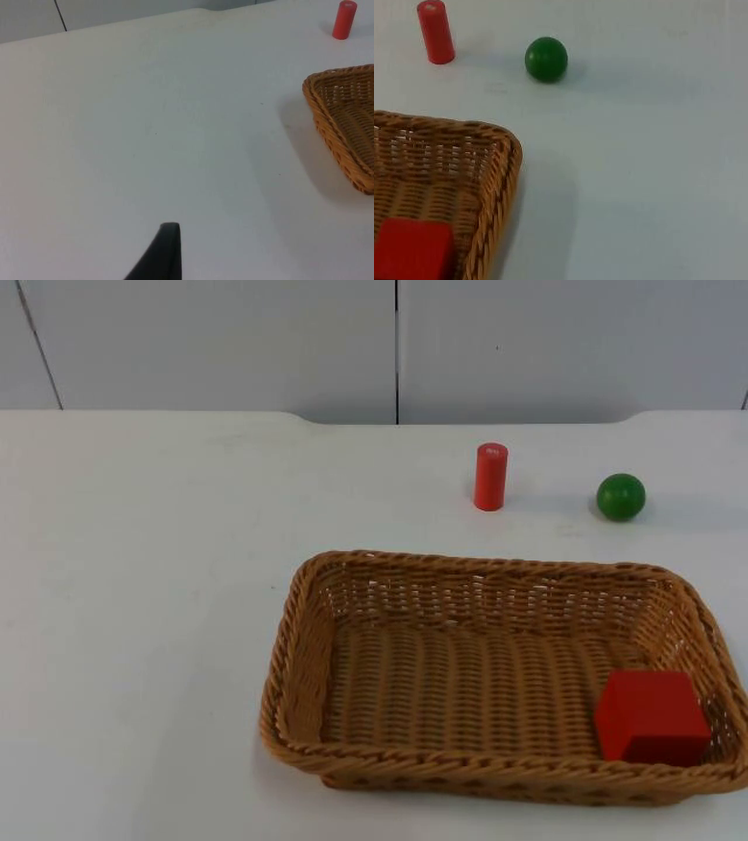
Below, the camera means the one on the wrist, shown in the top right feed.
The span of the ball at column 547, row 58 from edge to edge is 0.043 m.
